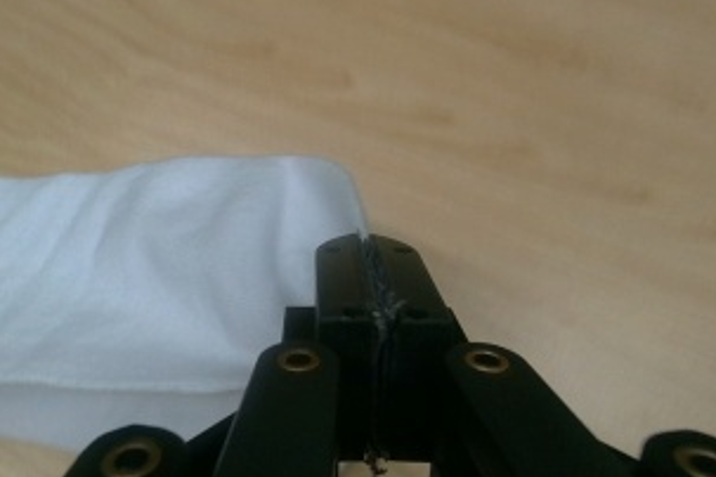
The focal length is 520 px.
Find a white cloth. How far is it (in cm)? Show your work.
Position in the image: (48, 310)
Endpoints: (57, 444), (87, 174)
Apparent size = √((87 - 57)² + (444 - 174)²) = 272 px
Actual size ≈ 10.6 cm
Depth = focal length × actual size / apparent size = 520 × 10.6 / 272 = 20.3 cm
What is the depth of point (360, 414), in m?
0.08
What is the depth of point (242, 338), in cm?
18.0
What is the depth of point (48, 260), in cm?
19.9
